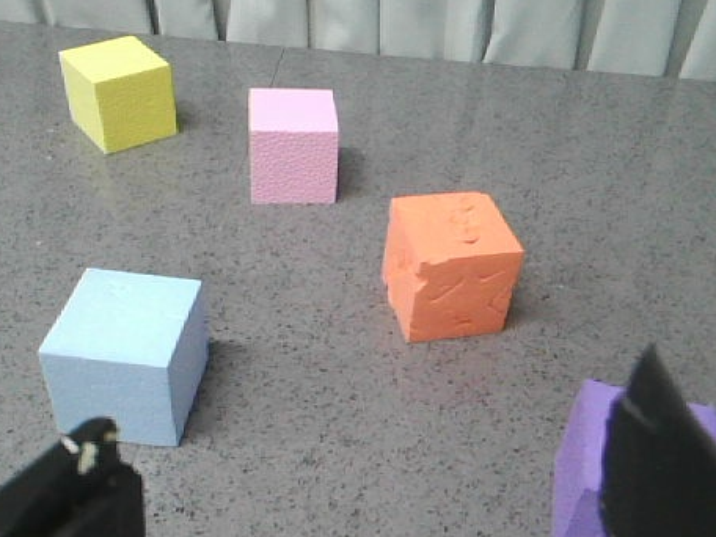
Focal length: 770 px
Which is the far one, point (x=594, y=533) or point (x=253, y=346)?
A) point (x=594, y=533)
B) point (x=253, y=346)
B
How far is point (x=302, y=120) from me, looking through this camera?
A) 0.22 m
B) 0.14 m
C) 0.52 m
D) 0.34 m
C
camera to point (x=713, y=91) longer than camera to point (x=40, y=267)?
A) No
B) Yes
B
Point (x=272, y=63) nearer to the lens than point (x=35, y=123)?
A) No
B) Yes
A
Based on this photo, what's the distance between point (x=272, y=63) and point (x=594, y=533)?
A) 1.45 m
B) 0.53 m
C) 0.88 m
D) 0.32 m
B
How distant is point (x=302, y=120) from point (x=713, y=91)?
A) 0.43 m
B) 0.81 m
A
How far does point (x=253, y=346) sit from point (x=40, y=267)?
A) 0.27 m
B) 0.93 m
C) 0.15 m
D) 0.51 m
C
